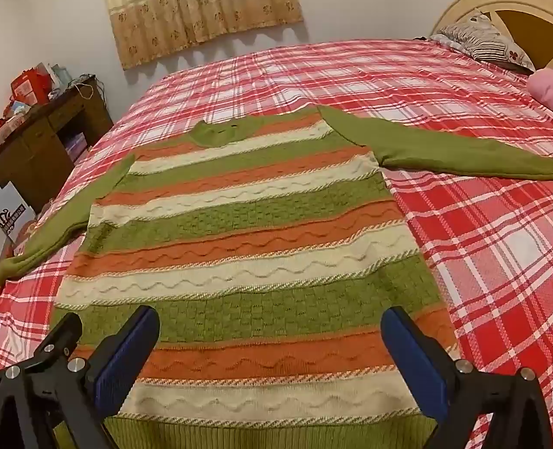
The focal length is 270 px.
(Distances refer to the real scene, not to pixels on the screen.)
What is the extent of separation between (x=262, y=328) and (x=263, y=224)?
0.106 meters

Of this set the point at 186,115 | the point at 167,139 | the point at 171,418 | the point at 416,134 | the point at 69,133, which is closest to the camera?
the point at 171,418

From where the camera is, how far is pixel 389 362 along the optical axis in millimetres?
151

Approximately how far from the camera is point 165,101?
2.459ft

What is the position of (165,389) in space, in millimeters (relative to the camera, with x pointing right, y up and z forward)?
(-85, -128, 162)

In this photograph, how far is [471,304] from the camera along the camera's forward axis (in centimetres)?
16.3

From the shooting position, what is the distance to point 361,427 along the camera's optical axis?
0.127m

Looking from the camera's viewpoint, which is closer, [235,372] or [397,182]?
[235,372]

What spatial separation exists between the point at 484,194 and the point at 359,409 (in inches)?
10.57

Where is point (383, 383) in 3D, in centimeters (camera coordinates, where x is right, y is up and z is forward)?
(7.2, -10.5, 14.3)

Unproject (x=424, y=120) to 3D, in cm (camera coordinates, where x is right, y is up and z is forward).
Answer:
(25.9, 18.3, 38.6)

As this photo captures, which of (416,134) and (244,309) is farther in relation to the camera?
(416,134)

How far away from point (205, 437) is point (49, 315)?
246 mm

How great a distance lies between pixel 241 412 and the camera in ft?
0.479

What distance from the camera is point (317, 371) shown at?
160 mm

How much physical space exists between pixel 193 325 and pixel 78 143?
2030 millimetres

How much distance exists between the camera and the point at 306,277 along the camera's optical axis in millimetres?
213

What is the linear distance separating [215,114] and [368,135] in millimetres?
341

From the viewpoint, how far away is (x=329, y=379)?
0.154 m

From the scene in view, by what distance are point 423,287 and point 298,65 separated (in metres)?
0.817

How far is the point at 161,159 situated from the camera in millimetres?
410

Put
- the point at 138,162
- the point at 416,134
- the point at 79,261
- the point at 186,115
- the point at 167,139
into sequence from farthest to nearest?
the point at 186,115 > the point at 167,139 > the point at 138,162 > the point at 416,134 > the point at 79,261

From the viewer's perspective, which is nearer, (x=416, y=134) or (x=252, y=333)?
(x=252, y=333)
